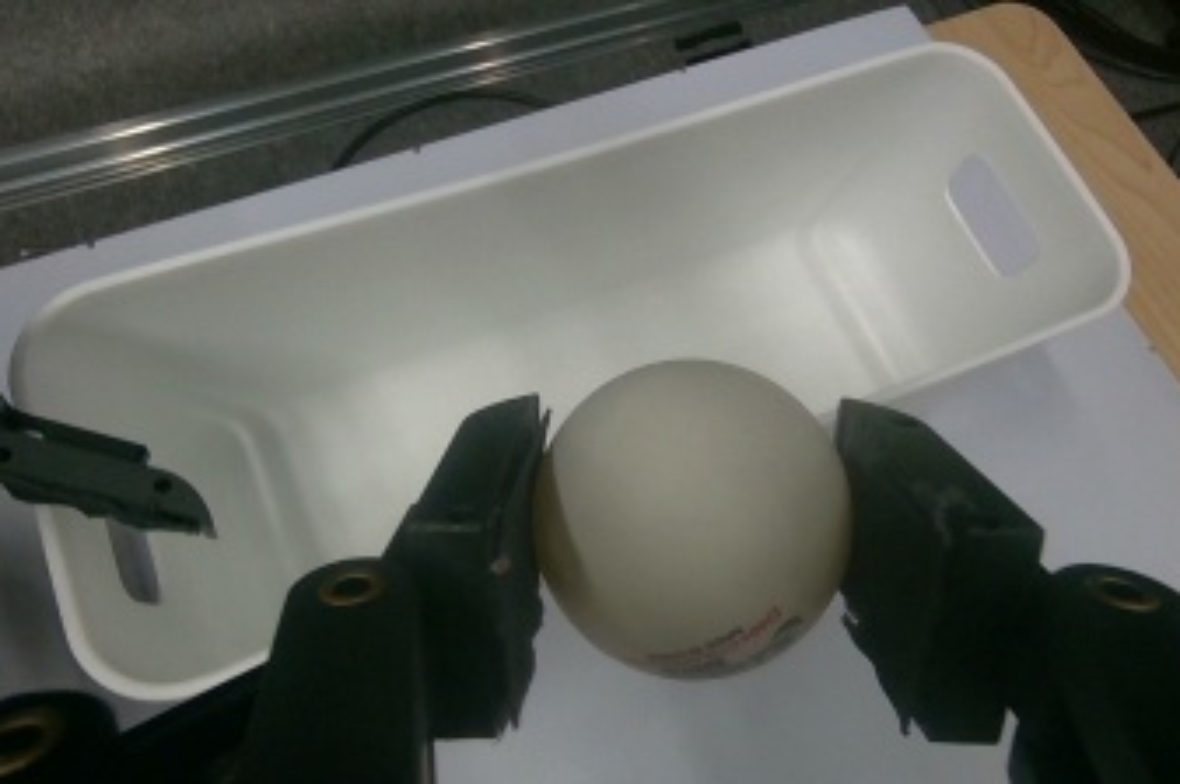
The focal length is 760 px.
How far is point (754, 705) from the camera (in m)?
0.25
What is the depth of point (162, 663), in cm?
16.6
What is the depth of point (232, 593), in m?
0.22
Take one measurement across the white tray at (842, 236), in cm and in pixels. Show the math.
True size ≈ 27.4 cm
Opposite edges: (42, 529), (1031, 117)
Size in the image = √((1031 - 42)² + (529 - 117)²) = 1071 px
